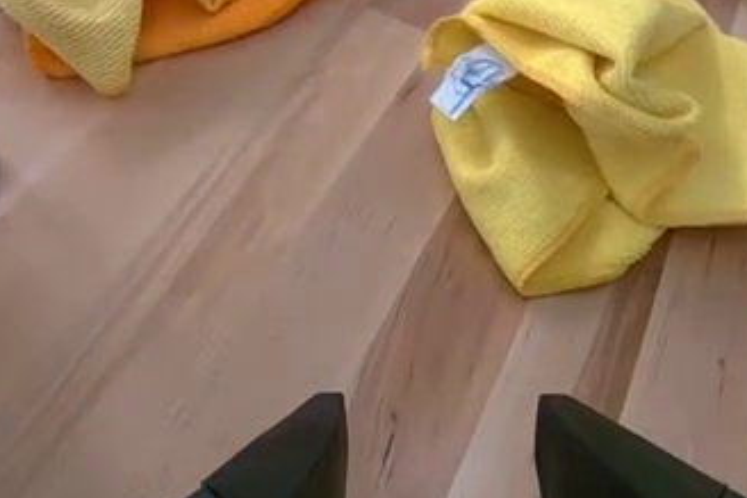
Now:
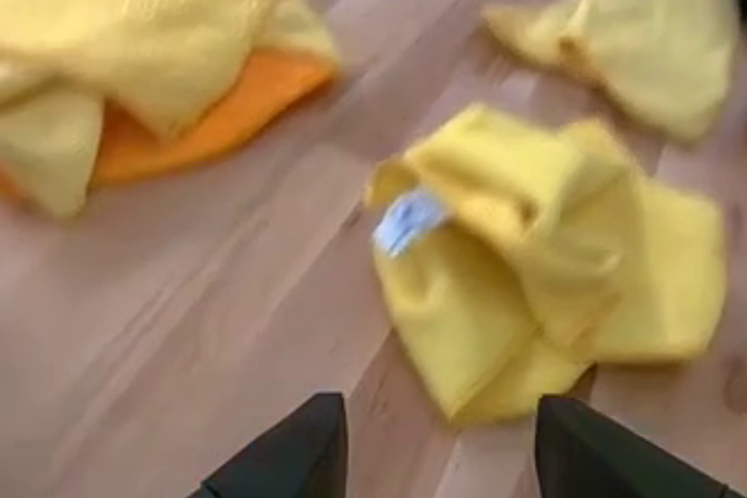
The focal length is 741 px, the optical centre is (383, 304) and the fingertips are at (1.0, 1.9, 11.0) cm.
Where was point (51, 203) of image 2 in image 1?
[96, 78]
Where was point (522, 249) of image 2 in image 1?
[593, 104]
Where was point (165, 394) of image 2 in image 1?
[223, 270]
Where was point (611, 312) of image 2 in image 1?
[687, 173]
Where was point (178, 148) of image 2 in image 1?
[223, 18]
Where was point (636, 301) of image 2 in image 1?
[714, 161]
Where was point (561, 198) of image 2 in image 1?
[636, 47]
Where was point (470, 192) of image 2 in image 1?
[535, 46]
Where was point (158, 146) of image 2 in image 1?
[202, 15]
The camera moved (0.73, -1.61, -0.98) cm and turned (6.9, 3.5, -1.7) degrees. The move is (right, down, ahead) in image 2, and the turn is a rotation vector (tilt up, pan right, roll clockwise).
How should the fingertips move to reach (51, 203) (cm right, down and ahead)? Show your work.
In image 1: (96, 78)
Lens distortion: small
Without the rotation = (96, 78) rotated by (-6.9, -3.5, 1.7) degrees = (58, 159)
Disparity in y = 159 - 203 = -44 px
Pixels from centre = 159 - 304 = -145 px
Depth = (focal length × move down - pixels from centre × move ahead) / disparity = (741 × (-1.61) - (-145) × (-0.98)) / (-44) = (-1193.01 - 142.1) / (-44) = -1335.11 / (-44) = 30.3 cm
Right of the camera = (x - centre x) × depth / focal length = (51 - 383) × 30.3 / 741 = -13.6 cm
Down from the camera = (y - centre y) × depth / focal length = (203 - 304) × 30.3 / 741 = -4.1 cm
From the fingertips = (right, down, depth) - fingertips = (-13.6, -4.1, 30.3) - (1.0, 1.9, 11.0) = (-14.6, -6.0, 19.3) cm
Is that point where the fingertips would close? no
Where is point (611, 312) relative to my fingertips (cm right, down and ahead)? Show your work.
In image 1: (687, 173)
Lens distortion: small
Without the rotation = (687, 173) rotated by (-6.9, -3.5, 1.7) degrees = (634, 274)
Disparity in y = 274 - 312 = -38 px
Pixels from centre = 274 - 304 = -30 px
Depth = (focal length × move down - pixels from centre × move ahead) / disparity = (741 × (-1.61) - (-30) × (-0.98)) / (-38) = (-1193.01 - 29.4) / (-38) = -1222.41 / (-38) = 32.2 cm
Right of the camera = (x - centre x) × depth / focal length = (611 - 383) × 32.2 / 741 = 9.9 cm
Down from the camera = (y - centre y) × depth / focal length = (312 - 304) × 32.2 / 741 = 0.3 cm
From the fingertips = (right, down, depth) - fingertips = (9.9, 0.3, 32.2) - (1.0, 1.9, 11.0) = (8.9, -1.6, 21.2) cm
Is that point where the fingertips would close? no
